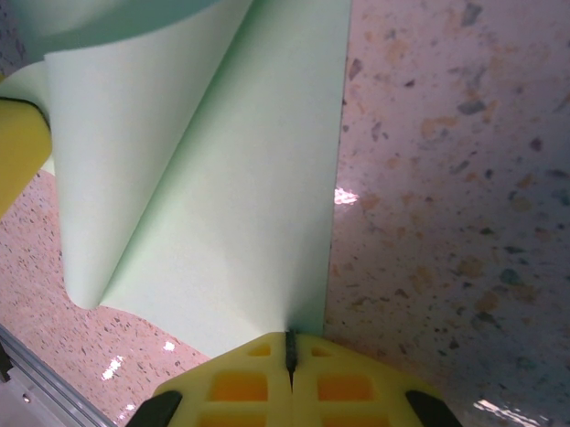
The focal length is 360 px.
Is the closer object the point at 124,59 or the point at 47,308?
the point at 124,59

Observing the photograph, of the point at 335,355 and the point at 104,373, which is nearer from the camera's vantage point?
the point at 335,355

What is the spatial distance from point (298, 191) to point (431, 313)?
34 millimetres

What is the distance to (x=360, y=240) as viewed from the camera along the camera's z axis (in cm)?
6.9

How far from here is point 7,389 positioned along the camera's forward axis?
14.52 inches

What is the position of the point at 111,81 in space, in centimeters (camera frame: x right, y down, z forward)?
(-3.3, -2.5, 6.8)

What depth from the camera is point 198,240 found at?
0.310 ft

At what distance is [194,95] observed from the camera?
0.07 m

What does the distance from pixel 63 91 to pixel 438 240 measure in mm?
79

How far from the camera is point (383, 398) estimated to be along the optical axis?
6.0cm

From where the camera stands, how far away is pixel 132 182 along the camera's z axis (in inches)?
3.41

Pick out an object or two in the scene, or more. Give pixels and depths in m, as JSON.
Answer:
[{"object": "metal rail", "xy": [21, 380], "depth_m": 0.323}]

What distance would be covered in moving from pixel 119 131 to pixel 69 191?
2.9 centimetres

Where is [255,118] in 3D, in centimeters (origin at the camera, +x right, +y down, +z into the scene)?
(-0.6, -1.8, 6.9)

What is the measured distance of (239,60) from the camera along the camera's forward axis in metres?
0.07

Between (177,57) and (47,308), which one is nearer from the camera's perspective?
(177,57)

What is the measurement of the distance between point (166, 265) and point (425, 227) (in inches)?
3.03

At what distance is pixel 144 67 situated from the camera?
0.214 ft
